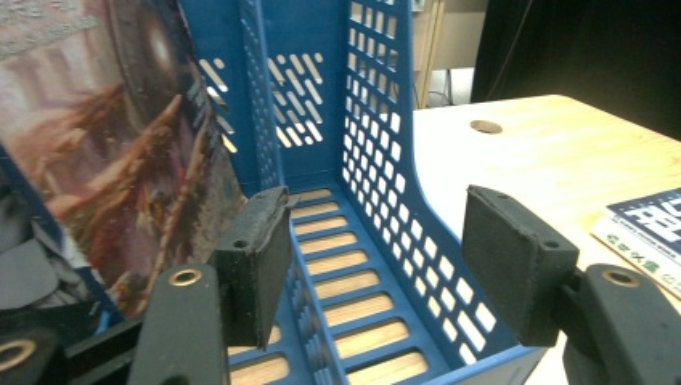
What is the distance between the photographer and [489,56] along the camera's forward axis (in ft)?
4.825

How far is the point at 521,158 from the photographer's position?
1.475 feet

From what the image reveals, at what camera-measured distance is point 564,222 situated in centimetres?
34.4

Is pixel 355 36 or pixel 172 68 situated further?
pixel 355 36

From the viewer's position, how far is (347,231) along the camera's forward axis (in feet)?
1.025

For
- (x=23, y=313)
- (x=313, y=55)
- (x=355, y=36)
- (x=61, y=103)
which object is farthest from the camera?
(x=313, y=55)

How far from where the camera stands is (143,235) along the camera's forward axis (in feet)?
0.518

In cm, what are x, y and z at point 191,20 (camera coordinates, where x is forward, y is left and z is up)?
(25.0, 10.8, 12.5)

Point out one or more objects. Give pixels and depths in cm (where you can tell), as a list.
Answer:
- brown-covered magazine [113, 151]: 14.2 cm
- divider wall [265, 151]

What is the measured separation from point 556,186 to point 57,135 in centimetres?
44.2

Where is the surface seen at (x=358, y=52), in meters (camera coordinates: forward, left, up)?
(0.265, -0.013, 0.107)

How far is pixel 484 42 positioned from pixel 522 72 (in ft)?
0.742

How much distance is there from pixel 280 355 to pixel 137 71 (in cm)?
18.1

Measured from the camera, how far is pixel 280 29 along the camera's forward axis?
0.906ft

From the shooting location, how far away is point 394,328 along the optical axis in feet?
0.785

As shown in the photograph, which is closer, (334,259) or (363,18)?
(363,18)

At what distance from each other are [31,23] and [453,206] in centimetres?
33.5

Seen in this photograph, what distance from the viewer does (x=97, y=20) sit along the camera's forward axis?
0.141m
